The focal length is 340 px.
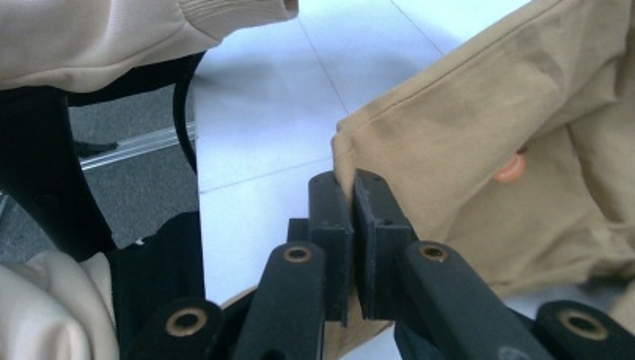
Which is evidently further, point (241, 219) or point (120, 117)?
point (120, 117)

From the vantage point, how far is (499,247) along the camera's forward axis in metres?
0.170

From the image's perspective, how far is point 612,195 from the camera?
178mm

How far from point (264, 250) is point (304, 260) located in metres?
0.116

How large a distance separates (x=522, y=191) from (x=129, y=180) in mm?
1128

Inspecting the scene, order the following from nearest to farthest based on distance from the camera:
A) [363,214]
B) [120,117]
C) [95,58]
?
1. [363,214]
2. [95,58]
3. [120,117]

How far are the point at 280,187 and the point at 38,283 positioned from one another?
0.243m

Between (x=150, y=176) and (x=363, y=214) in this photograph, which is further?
(x=150, y=176)

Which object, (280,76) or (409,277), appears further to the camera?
(280,76)

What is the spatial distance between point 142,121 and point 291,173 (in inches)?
47.71

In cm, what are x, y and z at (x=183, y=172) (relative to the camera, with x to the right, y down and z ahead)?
(-42.6, -2.5, 107.5)

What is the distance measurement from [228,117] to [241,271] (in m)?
0.121

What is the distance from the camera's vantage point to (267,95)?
0.259 m

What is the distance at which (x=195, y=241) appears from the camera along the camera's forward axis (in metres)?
0.303

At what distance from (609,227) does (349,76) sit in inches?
7.31

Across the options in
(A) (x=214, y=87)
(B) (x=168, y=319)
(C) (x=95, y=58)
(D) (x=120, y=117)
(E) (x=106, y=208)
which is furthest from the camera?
(D) (x=120, y=117)

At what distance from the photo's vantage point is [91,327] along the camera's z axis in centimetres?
23.5

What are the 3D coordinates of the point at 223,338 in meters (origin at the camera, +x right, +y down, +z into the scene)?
(-0.016, 0.027, 0.057)

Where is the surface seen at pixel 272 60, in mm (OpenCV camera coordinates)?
(-38, -101, 286)

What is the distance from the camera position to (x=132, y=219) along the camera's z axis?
0.978 metres

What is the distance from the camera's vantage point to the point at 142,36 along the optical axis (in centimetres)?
20.8

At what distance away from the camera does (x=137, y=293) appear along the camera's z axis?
0.269 m

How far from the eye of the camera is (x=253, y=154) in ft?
0.733
